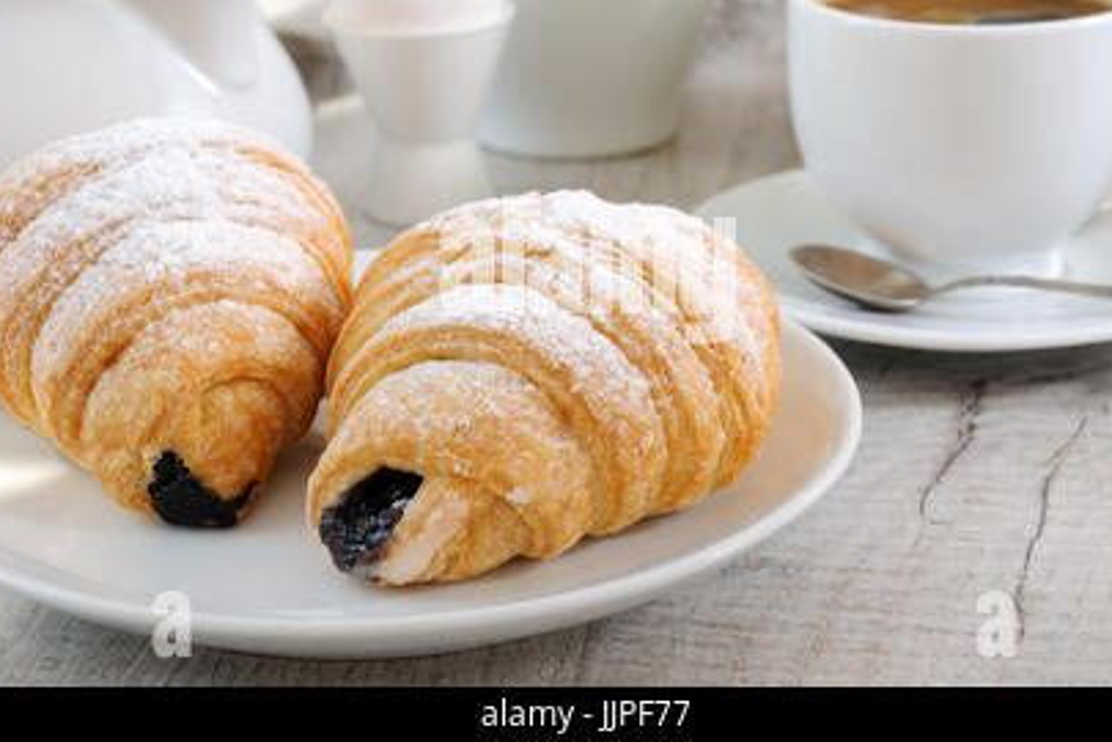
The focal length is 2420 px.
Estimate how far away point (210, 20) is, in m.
0.660
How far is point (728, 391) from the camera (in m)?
0.504
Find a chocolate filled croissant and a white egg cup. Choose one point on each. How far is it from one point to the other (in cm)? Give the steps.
Chocolate filled croissant: at (539, 386), depth ~ 48.9 cm
White egg cup: at (424, 116), depth ~ 70.2 cm
Gap in the image plane ~ 8.0 cm
Depth gap = 70.2 - 48.9 = 21.3 cm
Straight-line distance = sqrt(gap in the image plane**2 + depth gap**2) = sqrt(8.0**2 + 21.3**2) = 22.8 cm
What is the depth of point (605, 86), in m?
0.757
